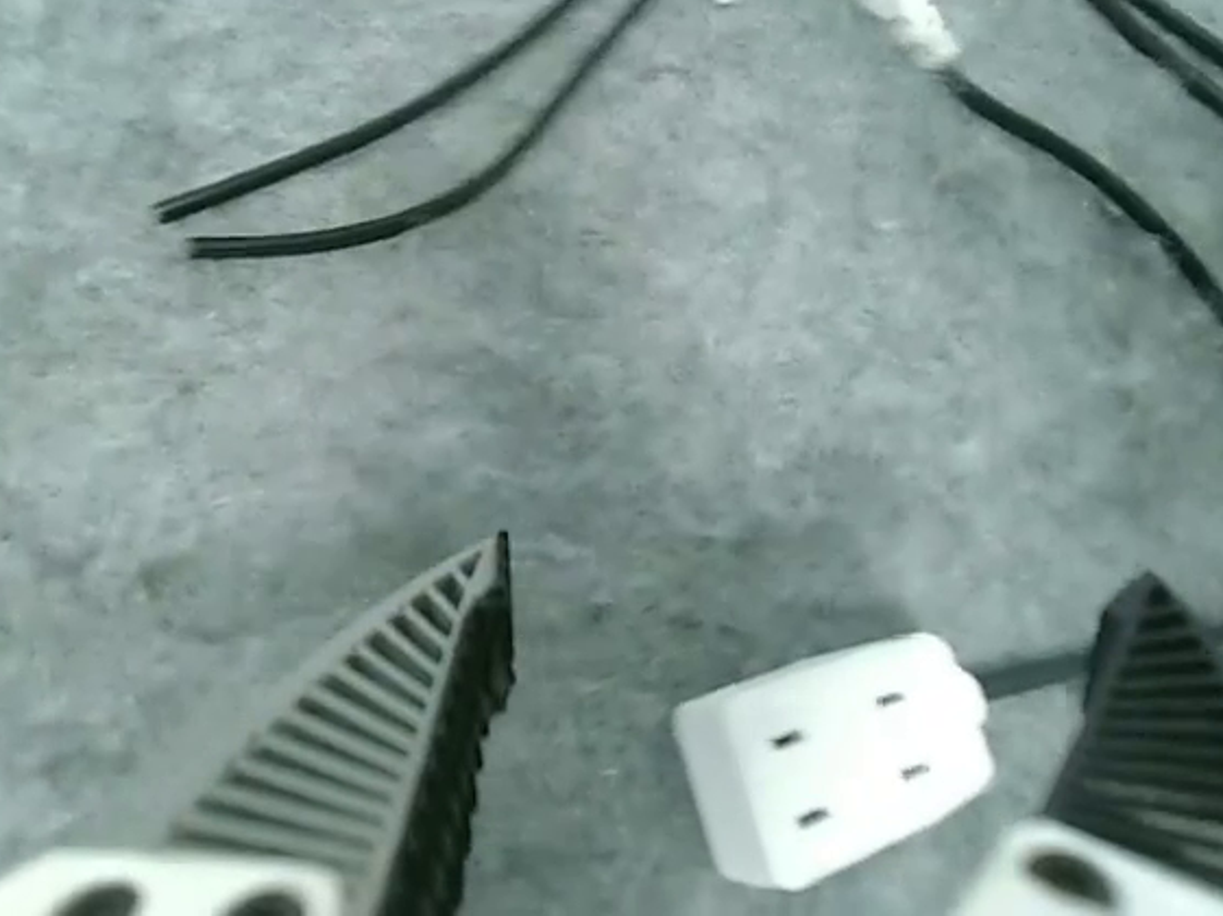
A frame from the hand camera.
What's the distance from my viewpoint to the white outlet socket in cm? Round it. 16cm.
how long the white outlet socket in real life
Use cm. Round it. 5cm.
